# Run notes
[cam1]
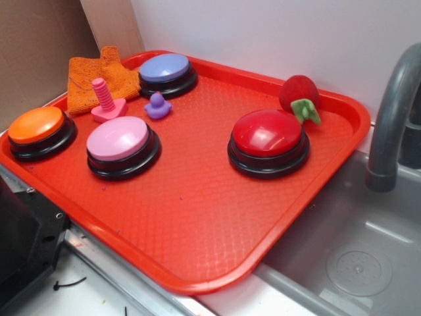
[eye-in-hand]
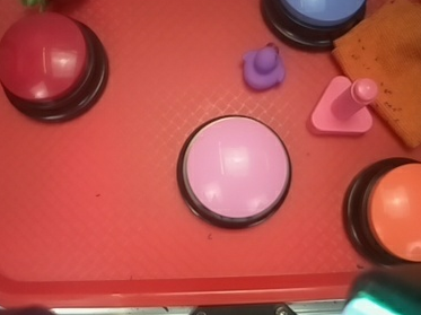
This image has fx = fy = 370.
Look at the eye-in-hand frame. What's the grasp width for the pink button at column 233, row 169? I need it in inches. 3.1
